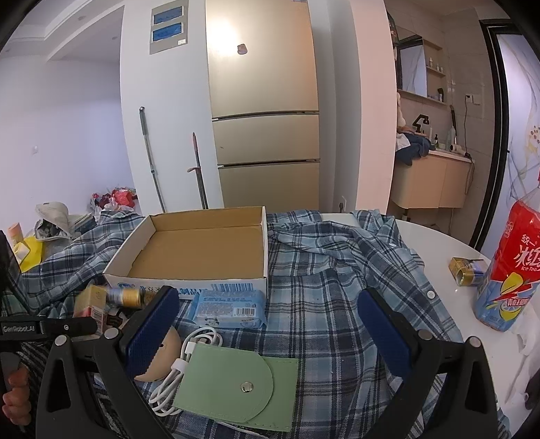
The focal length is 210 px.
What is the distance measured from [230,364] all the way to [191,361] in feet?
0.119

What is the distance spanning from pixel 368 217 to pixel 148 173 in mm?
1702

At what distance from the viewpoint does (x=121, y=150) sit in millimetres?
2606

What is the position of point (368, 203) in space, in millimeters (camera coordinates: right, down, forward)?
(604, -101, 1204)

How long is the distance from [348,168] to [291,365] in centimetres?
130.1

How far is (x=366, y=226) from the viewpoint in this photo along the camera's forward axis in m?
0.378

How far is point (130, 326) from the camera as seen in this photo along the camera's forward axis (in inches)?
2.53

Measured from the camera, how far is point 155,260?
318 millimetres

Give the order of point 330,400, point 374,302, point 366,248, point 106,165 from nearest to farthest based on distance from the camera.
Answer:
point 374,302 → point 330,400 → point 366,248 → point 106,165

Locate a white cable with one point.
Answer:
(184, 362)

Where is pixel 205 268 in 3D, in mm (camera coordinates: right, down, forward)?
(-96, 72, 299)

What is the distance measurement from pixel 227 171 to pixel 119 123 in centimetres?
285.8

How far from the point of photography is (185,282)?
0.228 meters

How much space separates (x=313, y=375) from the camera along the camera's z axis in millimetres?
155

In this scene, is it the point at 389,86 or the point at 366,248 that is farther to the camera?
the point at 389,86

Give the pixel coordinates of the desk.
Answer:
[440, 244]

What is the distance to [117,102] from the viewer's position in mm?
2313

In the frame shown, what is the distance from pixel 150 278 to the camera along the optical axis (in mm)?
281

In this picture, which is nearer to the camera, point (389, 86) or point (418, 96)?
point (389, 86)
